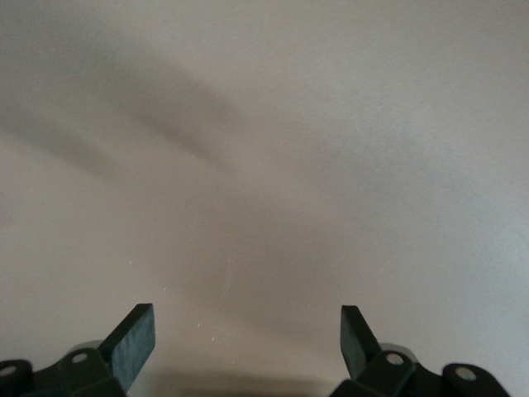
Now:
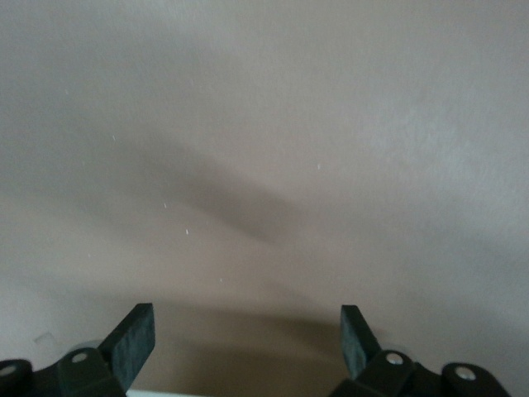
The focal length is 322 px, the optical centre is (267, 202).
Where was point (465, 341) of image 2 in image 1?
hidden
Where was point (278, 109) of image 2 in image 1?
[286, 278]
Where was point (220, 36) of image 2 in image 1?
[251, 238]
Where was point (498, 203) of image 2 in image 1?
[413, 323]
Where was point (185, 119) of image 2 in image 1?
[220, 281]
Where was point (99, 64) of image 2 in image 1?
[158, 249]
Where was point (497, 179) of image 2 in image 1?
[414, 312]
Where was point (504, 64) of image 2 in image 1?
[428, 259]
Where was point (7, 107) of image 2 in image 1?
[80, 271]
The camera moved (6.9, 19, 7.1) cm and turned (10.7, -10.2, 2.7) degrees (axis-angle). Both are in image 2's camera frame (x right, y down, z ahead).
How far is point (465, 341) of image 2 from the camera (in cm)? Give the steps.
Same point in image 1: hidden, so can't triangulate
Depth by eye ~ 26.3 cm
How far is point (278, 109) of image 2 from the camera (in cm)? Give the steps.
Same point in image 1: (286, 278)
Lens distortion: small
With the camera's turn undone = (286, 278) rotated by (-10.7, 10.2, -2.7) degrees = (354, 346)
Shift in y = 346 - 109 = 237 px
Pixels from centre = 346 - 202 = 144 px
Depth = (focal length * move down - pixels from centre * move ahead) / shift = (322 * 19 - 144 * 7.1) / 237 = (6118 - 1022.4) / 237 = 5095.6 / 237 = 21.5 cm
